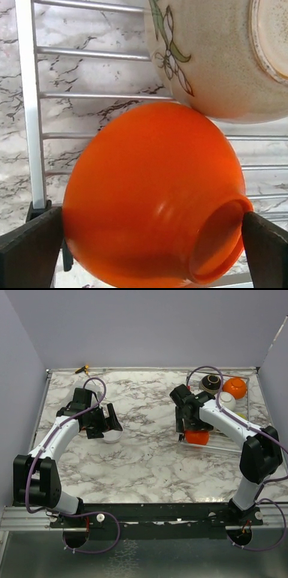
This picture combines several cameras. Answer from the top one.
The side-to-side move that centers the gripper on the orange bowl @ (148,201) is 0.1cm left.
In the pointing direction, the distance still to close between the jaws and the dish rack @ (28,112) is 3.8cm.
Taken left-right from the claw, the dish rack @ (28,112) is located 6.1cm left.
Measured from the camera, the orange bowl @ (148,201) is 12.1cm away.
